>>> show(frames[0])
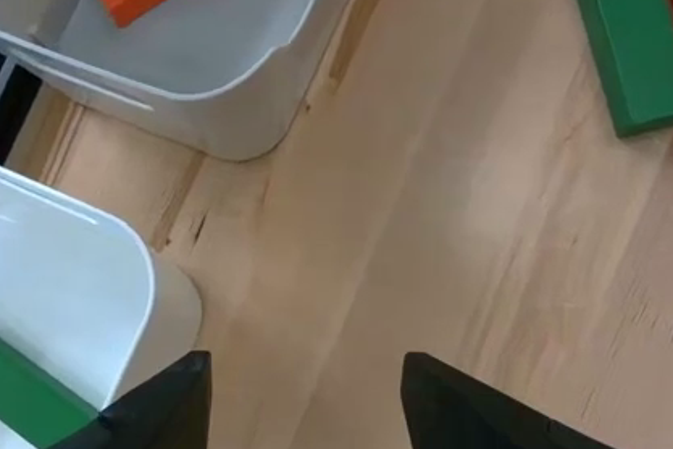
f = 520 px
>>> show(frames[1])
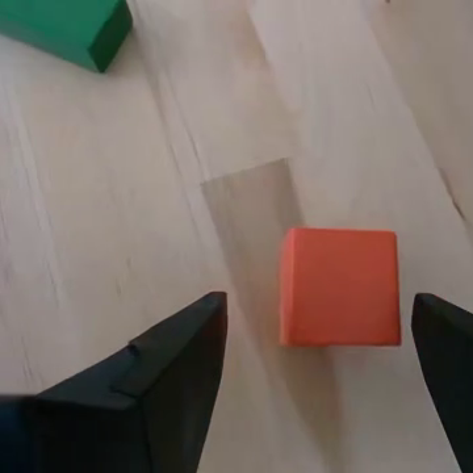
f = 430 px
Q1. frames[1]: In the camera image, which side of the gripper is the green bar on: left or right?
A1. Left.

